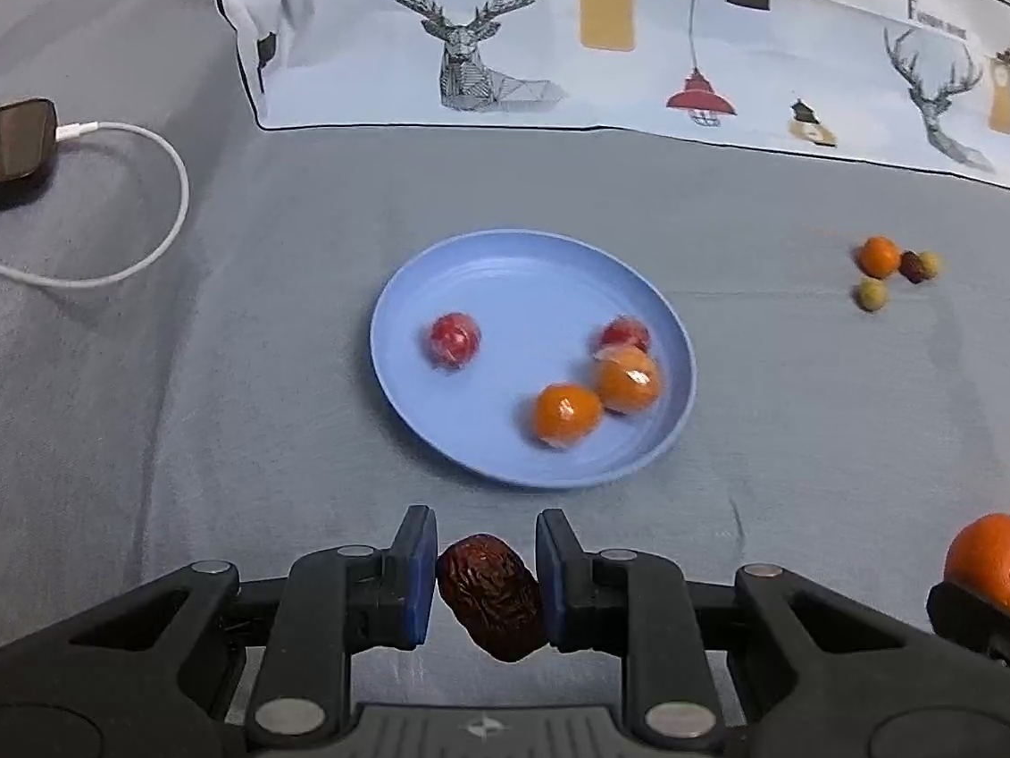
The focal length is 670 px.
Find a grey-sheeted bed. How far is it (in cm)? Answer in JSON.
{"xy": [154, 391], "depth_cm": 33.0}
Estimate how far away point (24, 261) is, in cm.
23.3
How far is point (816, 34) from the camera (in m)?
0.638
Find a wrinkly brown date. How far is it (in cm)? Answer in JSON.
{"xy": [492, 595], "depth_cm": 12.4}
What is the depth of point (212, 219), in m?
0.439
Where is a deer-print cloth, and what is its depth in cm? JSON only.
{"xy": [599, 24], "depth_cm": 62.1}
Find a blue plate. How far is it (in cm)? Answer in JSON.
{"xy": [418, 303], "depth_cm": 41.6}
